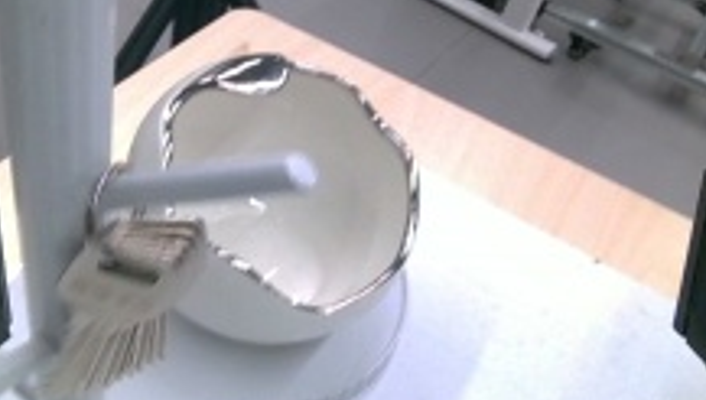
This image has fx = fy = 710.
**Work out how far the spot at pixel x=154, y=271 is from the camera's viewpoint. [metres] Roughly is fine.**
I'd estimate 0.15 metres.

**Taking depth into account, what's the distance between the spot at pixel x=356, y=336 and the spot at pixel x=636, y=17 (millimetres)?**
Around 2175 millimetres.

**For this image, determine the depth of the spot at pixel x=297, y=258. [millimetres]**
Close to 349 millimetres.

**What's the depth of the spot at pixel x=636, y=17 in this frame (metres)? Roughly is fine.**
Somewhere near 2.25 metres.

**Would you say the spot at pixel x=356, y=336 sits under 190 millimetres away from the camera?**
No.

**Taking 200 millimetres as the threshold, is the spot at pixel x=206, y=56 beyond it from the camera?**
Yes.

